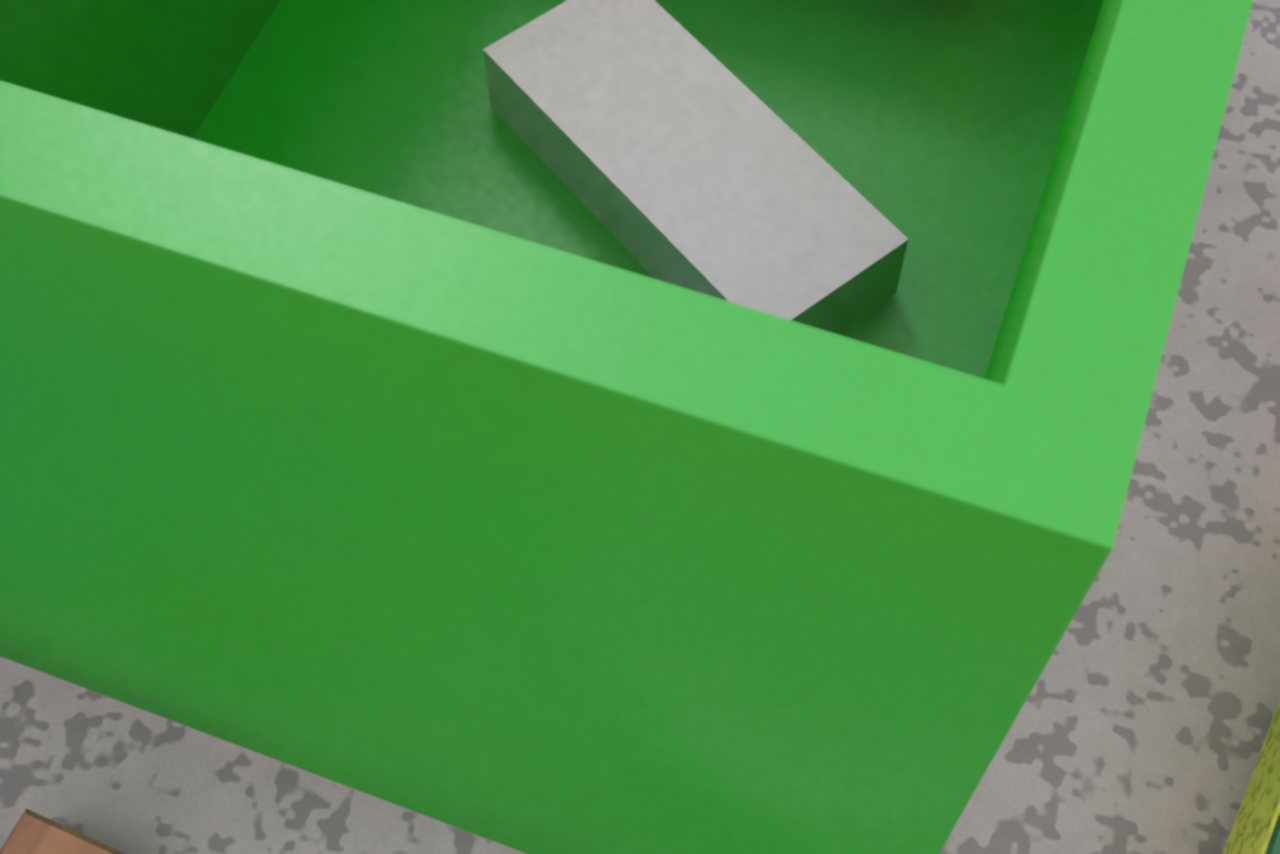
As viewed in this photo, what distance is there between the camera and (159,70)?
0.338 m

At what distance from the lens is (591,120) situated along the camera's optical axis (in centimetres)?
33.8

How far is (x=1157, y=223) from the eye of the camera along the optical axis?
0.142 m

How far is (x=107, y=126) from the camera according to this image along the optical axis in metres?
0.148

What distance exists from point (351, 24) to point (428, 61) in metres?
0.021

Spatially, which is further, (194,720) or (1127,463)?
(194,720)

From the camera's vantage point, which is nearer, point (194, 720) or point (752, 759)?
point (752, 759)

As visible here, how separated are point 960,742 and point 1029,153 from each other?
0.697 ft

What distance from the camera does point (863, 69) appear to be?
0.368m

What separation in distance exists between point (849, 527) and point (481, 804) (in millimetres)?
145

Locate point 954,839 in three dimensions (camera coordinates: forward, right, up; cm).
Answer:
(28.7, 5.5, -7.2)

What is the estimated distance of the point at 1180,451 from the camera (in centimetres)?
32.4

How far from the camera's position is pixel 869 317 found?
336 millimetres

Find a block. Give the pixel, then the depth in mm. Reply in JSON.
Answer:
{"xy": [691, 164], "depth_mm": 332}

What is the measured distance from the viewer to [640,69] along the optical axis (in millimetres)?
344

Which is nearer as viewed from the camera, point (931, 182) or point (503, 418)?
point (503, 418)

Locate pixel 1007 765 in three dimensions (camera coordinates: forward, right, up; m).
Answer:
(0.293, 0.065, -0.060)

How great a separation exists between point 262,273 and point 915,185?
0.234 meters
